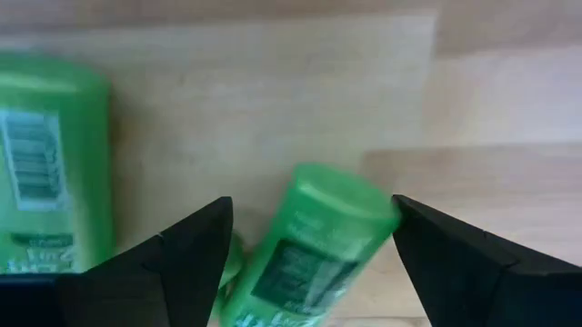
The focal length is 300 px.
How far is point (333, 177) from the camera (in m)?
0.10
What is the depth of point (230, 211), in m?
0.10
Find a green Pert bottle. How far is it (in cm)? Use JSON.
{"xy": [336, 221], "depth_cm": 9.0}
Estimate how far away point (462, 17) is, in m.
0.09
